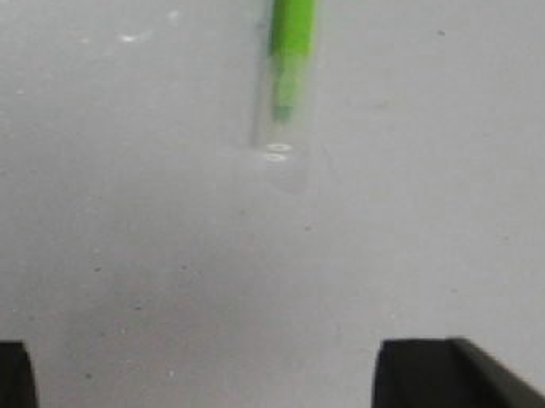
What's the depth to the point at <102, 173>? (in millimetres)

Roughly 289 millimetres.

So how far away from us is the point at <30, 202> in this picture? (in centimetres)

Roughly 28.3 centimetres.

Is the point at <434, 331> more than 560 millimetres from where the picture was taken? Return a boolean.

False

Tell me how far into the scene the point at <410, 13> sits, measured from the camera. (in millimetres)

Roughly 317 millimetres.

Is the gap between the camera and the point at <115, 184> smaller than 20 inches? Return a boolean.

True

